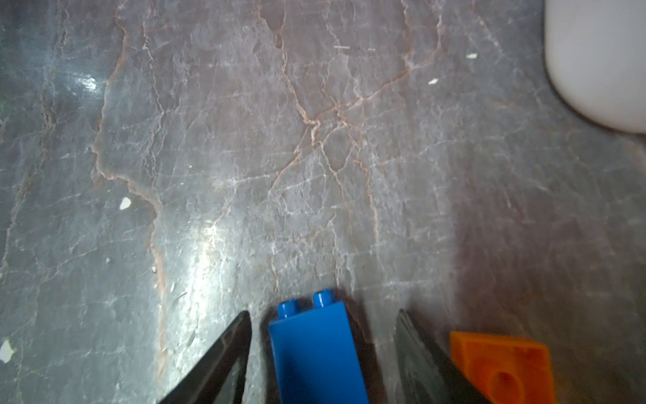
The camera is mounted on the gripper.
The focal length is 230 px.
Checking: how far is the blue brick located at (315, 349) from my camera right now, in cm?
8.7cm
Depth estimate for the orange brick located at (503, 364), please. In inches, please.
3.4in
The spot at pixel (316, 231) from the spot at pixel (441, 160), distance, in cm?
7.5cm
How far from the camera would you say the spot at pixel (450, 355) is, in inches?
3.9in
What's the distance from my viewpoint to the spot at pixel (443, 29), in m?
0.140m
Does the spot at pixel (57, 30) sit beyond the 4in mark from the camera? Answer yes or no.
yes
